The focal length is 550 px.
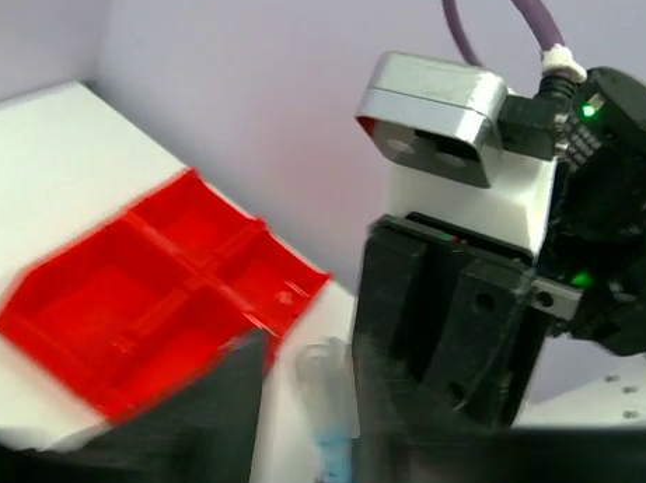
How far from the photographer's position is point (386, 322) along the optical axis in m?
0.20

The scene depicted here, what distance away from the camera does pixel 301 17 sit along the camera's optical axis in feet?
2.41

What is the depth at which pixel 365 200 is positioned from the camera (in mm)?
819

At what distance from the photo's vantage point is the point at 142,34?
0.84 meters

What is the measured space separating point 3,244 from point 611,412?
65.9 centimetres

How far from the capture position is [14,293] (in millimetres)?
527

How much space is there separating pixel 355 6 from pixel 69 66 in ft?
1.48

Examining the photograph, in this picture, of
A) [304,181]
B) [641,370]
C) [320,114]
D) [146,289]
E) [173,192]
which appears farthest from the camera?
[304,181]

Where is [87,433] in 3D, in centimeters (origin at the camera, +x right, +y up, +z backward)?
(-23.2, -18.9, -52.9)

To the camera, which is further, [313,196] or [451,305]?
[313,196]

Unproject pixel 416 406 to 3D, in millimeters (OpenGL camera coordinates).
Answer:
(16, -28, -90)

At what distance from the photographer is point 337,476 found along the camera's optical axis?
0.17m

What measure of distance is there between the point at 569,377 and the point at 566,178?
26.92 inches

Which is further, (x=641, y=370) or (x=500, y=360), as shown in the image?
(x=641, y=370)

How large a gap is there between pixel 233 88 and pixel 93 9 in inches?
9.16

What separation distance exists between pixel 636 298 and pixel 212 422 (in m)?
0.24

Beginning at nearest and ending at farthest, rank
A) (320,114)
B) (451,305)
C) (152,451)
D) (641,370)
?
(152,451)
(451,305)
(641,370)
(320,114)

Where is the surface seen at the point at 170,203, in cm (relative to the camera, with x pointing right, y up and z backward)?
(-20.2, 4.9, -73.6)

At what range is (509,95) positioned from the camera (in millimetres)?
166

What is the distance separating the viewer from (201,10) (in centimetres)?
78.8

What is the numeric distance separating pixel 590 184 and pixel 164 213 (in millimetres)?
599

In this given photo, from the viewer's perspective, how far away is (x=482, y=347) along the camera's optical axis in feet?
0.58

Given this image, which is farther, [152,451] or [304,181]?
[304,181]
